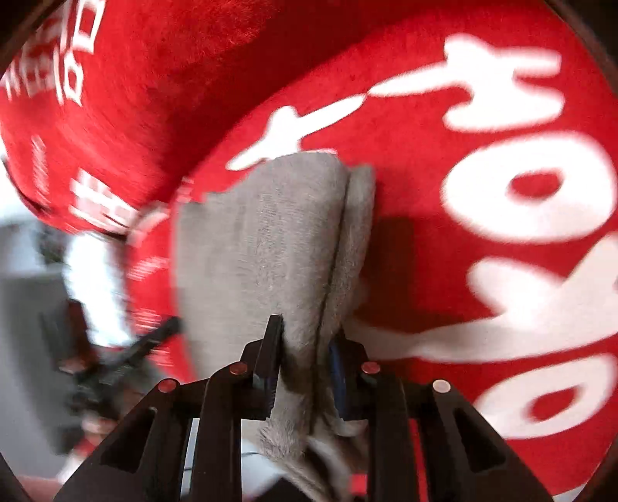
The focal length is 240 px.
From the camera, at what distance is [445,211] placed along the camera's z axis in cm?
13.6

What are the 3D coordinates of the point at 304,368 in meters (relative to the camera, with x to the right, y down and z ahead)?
(0.000, 0.052, 0.107)

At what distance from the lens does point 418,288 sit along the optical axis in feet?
0.493

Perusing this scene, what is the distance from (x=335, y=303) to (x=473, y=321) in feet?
0.326

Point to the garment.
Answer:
(278, 239)

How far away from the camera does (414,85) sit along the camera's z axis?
141 mm

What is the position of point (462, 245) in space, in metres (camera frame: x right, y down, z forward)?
(0.103, -0.011, 0.130)

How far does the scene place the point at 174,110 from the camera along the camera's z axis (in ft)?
0.856

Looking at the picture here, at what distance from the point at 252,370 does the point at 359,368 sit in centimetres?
4.0

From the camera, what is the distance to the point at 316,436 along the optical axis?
0.117 metres

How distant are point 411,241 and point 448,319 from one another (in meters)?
0.060

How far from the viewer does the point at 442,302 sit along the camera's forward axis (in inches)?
5.47

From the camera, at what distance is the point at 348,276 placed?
0.363 ft

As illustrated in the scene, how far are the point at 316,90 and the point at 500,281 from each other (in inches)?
9.73

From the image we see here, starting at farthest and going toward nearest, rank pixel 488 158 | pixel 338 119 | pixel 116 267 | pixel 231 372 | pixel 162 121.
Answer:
pixel 116 267 > pixel 162 121 > pixel 338 119 > pixel 488 158 > pixel 231 372

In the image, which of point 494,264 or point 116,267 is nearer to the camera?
point 494,264

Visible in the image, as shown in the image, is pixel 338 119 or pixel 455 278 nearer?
pixel 455 278

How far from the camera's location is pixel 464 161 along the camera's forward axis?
123 mm
